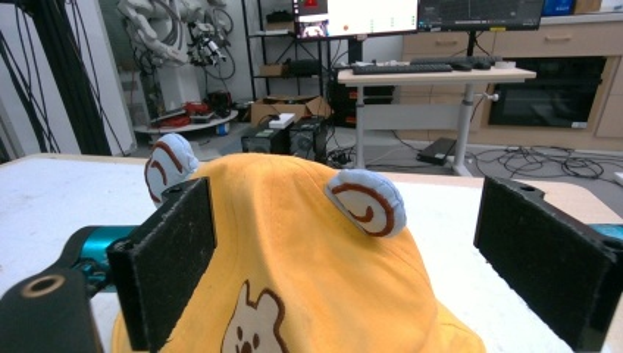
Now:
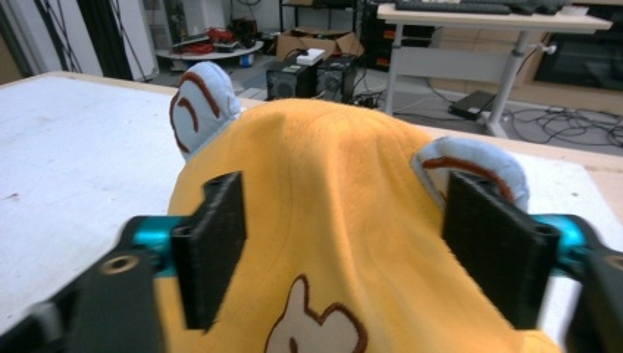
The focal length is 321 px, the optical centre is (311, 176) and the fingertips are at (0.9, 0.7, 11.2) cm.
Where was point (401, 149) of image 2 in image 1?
[314, 181]
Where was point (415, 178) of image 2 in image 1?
[330, 203]
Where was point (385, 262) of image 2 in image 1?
[312, 267]
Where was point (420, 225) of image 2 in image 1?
[340, 239]
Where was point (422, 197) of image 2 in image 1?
[339, 217]
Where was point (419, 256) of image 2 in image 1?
[341, 262]
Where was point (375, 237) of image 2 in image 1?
[301, 248]
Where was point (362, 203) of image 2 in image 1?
[286, 222]
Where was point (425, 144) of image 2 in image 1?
[331, 177]
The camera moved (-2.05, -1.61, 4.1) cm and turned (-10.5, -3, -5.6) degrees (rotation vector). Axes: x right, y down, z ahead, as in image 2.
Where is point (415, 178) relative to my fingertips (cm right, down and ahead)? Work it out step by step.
Same point in image 1: (330, 203)
Lens distortion: small
With the camera's turn undone = (330, 203) rotated by (10.5, 3, 5.6) degrees = (347, 147)
Shift in x = 347 - 415 = -68 px
Pixels from centre = 347 - 311 = 36 px
Depth = (focal length * move right - pixels from centre * move ahead) / shift = (321 * (-2.05) - 36 * 4.1) / (-68) = (-658.05 - 147.6) / (-68) = -805.65 / (-68) = 11.8 cm
Right of the camera = (x - centre x) * depth / focal length = (415 - 311) * 11.8 / 321 = 3.8 cm
Down from the camera = (y - centre y) * depth / focal length = (178 - 176) * 11.8 / 321 = 0.1 cm
Offset = (right, down, depth) - fingertips = (3.8, 0.1, 11.8) - (0.9, 0.7, 11.2) = (2.9, -0.6, 0.6) cm
Between the fingers? maybe
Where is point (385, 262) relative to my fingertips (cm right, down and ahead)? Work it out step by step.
Same point in image 1: (312, 267)
Lens distortion: small
With the camera's turn undone = (312, 267) rotated by (10.5, 3, 5.6) degrees = (323, 207)
Shift in x = 323 - 385 = -62 px
Pixels from centre = 323 - 311 = 12 px
Depth = (focal length * move right - pixels from centre * move ahead) / shift = (321 * (-2.05) - 12 * 4.1) / (-62) = (-658.05 - 49.2) / (-62) = -707.25 / (-62) = 11.4 cm
Right of the camera = (x - centre x) * depth / focal length = (385 - 311) * 11.4 / 321 = 2.6 cm
Down from the camera = (y - centre y) * depth / focal length = (262 - 176) * 11.4 / 321 = 3.1 cm
Offset = (right, down, depth) - fingertips = (2.6, 3.1, 11.4) - (0.9, 0.7, 11.2) = (1.7, 2.4, 0.2) cm
Between the fingers? no
